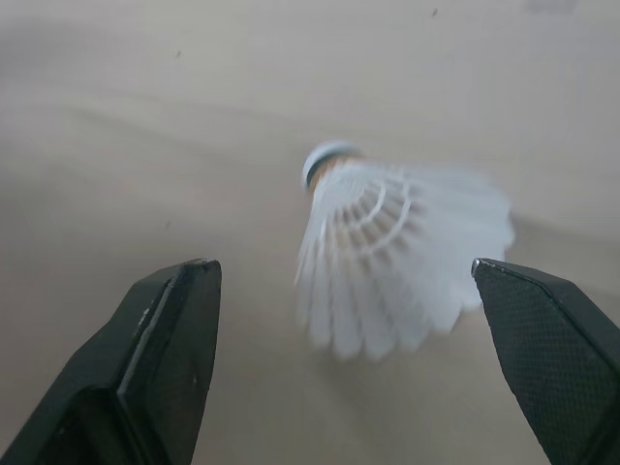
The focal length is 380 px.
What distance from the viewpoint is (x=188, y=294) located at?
2.88 inches

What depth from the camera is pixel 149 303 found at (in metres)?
0.067

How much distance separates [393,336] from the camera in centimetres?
13.4

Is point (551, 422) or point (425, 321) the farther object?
point (425, 321)

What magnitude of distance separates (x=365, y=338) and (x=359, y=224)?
5.3 cm

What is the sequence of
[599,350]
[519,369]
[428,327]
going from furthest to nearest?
[428,327], [519,369], [599,350]

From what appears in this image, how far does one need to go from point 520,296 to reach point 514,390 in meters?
0.021

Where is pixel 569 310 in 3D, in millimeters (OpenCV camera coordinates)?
(46, 14, 67)

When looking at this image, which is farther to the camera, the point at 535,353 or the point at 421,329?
the point at 421,329

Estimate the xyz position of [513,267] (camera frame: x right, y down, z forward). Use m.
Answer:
(0.048, 0.008, 0.089)

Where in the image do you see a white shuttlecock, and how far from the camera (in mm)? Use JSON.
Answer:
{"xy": [388, 252], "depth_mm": 157}

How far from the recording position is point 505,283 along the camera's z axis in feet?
0.287

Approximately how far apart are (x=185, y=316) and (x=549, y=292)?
0.229 ft

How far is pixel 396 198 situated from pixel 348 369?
0.079 metres

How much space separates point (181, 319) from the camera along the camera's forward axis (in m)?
0.069

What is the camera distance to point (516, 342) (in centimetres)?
8.2

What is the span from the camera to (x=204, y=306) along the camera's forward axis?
0.084m

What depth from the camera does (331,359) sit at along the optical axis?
12.9cm
